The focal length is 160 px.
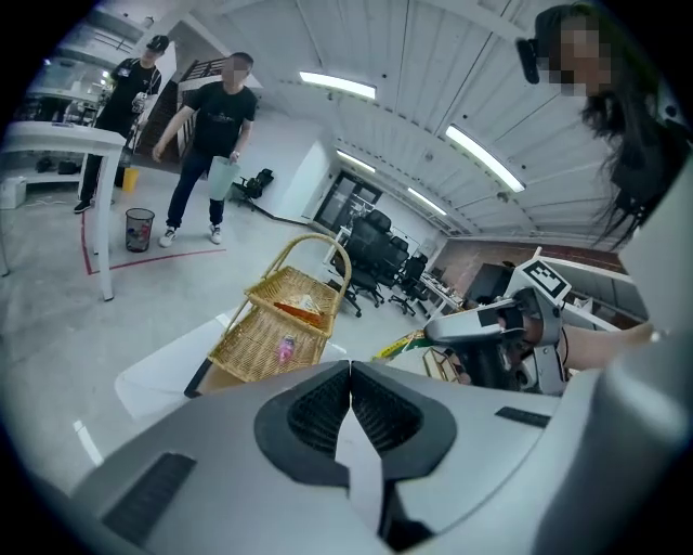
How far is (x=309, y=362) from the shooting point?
39.0 centimetres

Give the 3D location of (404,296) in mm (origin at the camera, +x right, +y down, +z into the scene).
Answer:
(1313, 401, 3734)

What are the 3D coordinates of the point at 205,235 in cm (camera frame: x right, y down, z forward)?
(-160.7, -49.1, 144.7)

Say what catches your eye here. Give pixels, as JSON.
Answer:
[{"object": "basket", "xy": [285, 320]}]

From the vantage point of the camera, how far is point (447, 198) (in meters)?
3.556

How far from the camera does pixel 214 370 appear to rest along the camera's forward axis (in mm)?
258

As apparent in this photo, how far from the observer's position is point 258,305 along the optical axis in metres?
0.242

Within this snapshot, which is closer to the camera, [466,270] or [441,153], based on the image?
[441,153]

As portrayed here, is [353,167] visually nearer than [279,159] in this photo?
No

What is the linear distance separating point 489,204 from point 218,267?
4.438m

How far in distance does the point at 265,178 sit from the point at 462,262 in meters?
5.450

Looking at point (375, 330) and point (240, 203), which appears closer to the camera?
point (375, 330)

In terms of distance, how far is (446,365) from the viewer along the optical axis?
5.249ft

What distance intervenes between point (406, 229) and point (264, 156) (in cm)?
441.3

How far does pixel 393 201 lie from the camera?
446.1 centimetres

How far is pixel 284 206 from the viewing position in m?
3.878

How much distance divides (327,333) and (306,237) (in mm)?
175

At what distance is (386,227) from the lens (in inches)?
76.16
